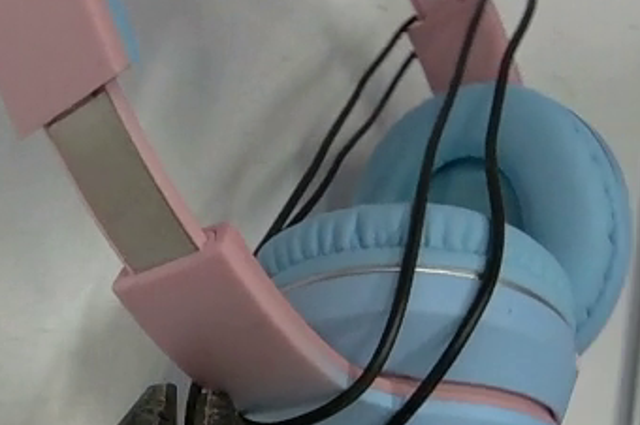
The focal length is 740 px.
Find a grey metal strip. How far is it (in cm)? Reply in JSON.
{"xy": [117, 177], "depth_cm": 12.2}
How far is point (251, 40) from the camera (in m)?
0.250
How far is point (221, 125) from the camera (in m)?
0.240
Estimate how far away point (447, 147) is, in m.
0.203
